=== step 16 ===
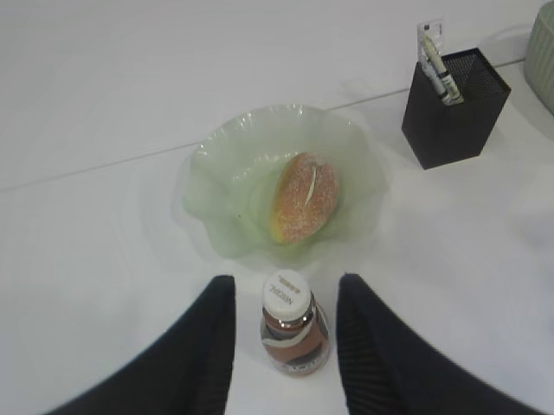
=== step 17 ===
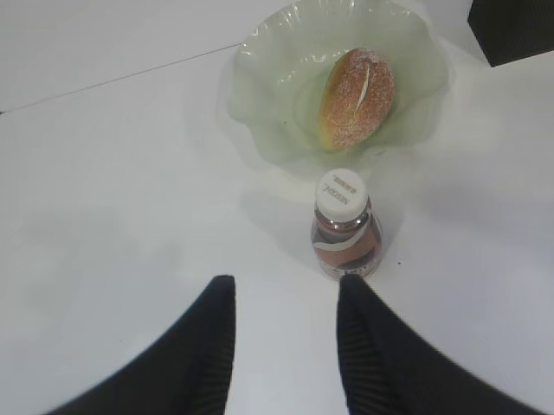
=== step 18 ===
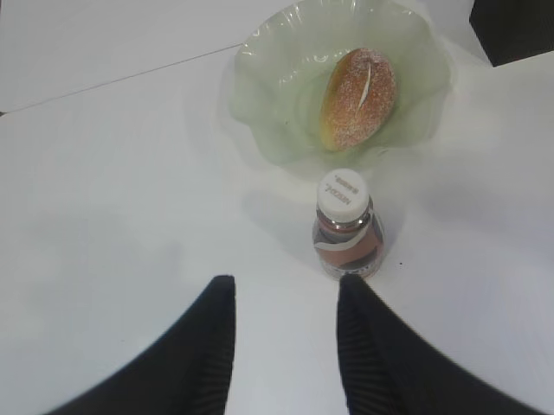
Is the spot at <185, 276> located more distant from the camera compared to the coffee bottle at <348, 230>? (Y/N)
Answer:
Y
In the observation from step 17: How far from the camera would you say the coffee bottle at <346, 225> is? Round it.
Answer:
roughly 11 in
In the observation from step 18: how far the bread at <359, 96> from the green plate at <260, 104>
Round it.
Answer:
roughly 4 in
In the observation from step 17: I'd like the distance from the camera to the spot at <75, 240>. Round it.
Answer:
roughly 19 in
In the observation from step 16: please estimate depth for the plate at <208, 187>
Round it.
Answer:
roughly 19 in
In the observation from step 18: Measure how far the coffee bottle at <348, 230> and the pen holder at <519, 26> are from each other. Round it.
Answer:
roughly 11 in
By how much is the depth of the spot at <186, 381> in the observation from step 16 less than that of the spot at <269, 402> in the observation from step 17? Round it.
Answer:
12 in
